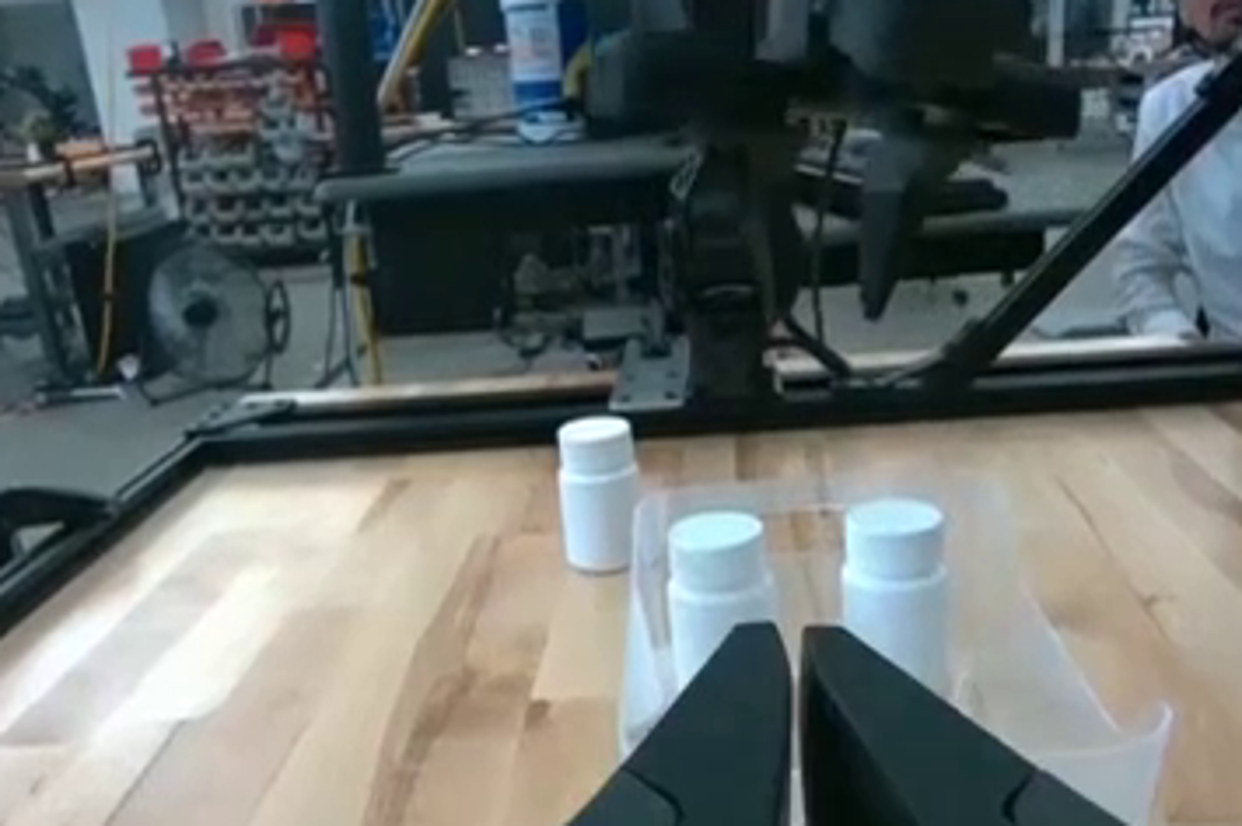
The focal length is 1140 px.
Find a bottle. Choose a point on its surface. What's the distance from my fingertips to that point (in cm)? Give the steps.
Where the fingertips would meet: pixel (793, 675), depth ~ 11.0 cm
Bottle: pixel (596, 435), depth ~ 56.4 cm
Ahead = object depth - fingertip depth = 56.4 - 11.0 = 45.4 cm
Right of the fingertips ~ -5.6 cm
Down from the fingertips ~ -4.0 cm
Distance = sqrt(ahead**2 + right**2 + down**2) = sqrt(45.4**2 + (-5.6)**2 + (-4.0)**2) = 45.9 cm
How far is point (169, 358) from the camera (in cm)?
352.7
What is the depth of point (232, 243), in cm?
372.4
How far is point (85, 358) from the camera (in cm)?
356.7
